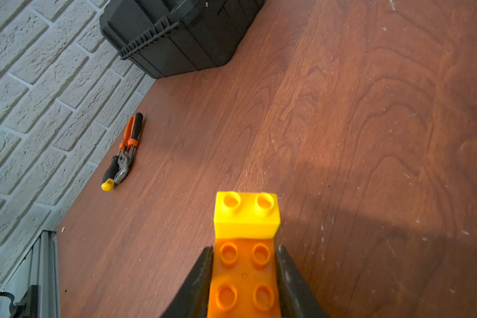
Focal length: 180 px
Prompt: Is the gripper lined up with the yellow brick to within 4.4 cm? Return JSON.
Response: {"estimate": true}

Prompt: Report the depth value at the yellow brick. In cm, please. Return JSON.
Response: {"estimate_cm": 9}

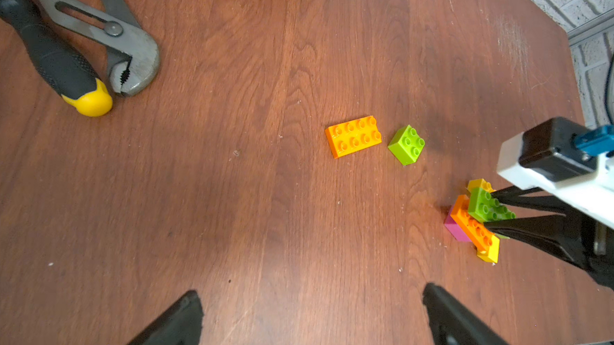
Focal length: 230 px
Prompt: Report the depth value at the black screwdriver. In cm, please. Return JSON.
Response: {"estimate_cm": 15}

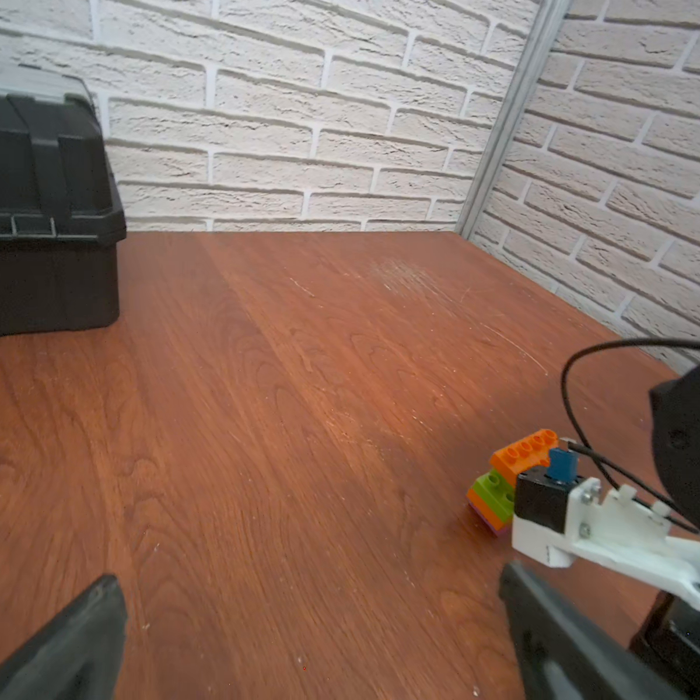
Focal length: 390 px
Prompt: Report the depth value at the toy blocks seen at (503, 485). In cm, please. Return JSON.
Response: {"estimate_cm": 29}

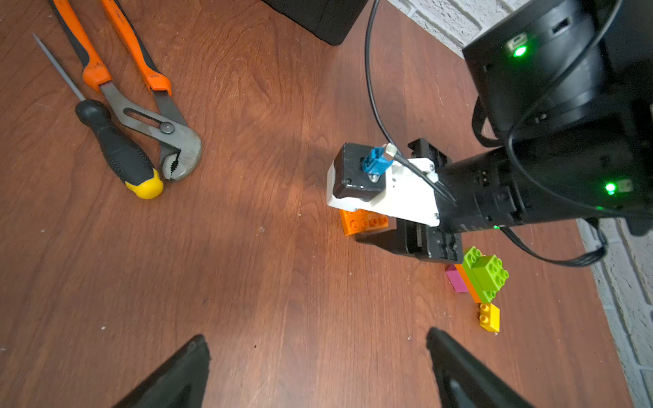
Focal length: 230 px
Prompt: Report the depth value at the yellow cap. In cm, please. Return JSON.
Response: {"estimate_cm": 18}

